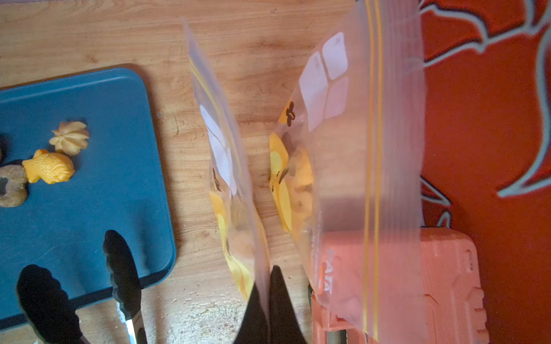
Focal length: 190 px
Where along the depth axis is the spot at (443, 266), counting from the camera (mm)? No need to be exact. Spell it out. Answer: two hundred eighteen millimetres
Estimate depth: the spot at (52, 29). Give it in mm. No need to be exact. Spell it out. Answer: two hundred seventy-three millimetres
Between the spot at (176, 219) and the spot at (426, 279), how far is it (mm)? No need to be exact. Spell it out. Answer: three hundred eight millimetres
Taking the spot at (426, 279) as the closer one, how much farther is the spot at (174, 127) (mm)? No need to be exact. Spell it out. Answer: fifty-four millimetres
Say the depth of the spot at (273, 72). Give it in mm. No need to be exact. Spell it out. Answer: two hundred eighty-seven millimetres
If I drew a straight line from the spot at (273, 72) to the spot at (443, 266), how long would it be (mm)? No need to be exact. Spell it out. Answer: three hundred eleven millimetres
What's the camera depth reading for the spot at (176, 219) (mm)? No need to be exact. Spell it out. Answer: two hundred fifty-nine millimetres
Depth to the spot at (212, 216), please. Give it in mm. No need to be exact. Spell it out. Answer: two hundred sixty-two millimetres
